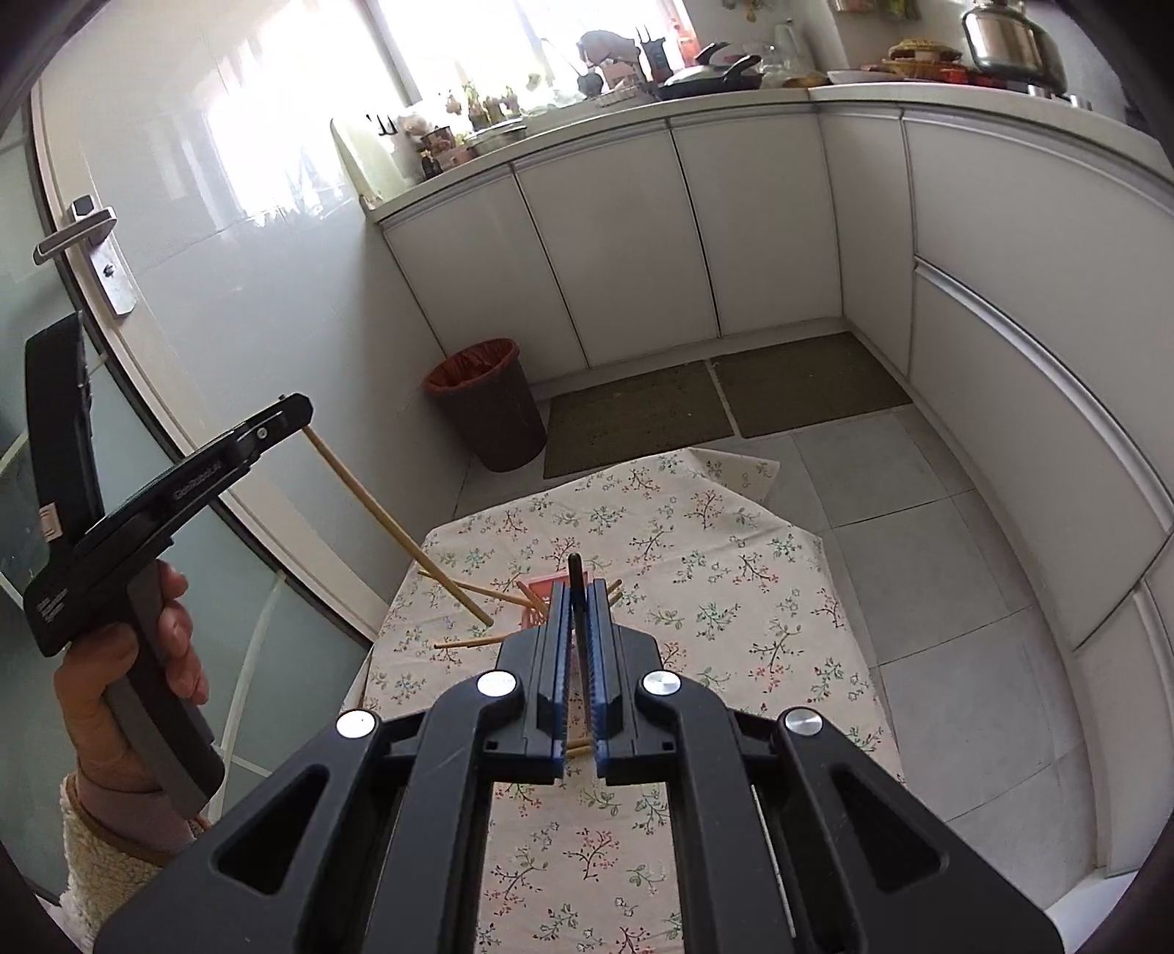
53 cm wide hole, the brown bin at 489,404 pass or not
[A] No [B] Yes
B

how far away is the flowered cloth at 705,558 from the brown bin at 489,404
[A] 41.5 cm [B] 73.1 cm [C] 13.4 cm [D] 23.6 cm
B

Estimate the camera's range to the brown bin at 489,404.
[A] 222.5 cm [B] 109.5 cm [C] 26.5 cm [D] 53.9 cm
B

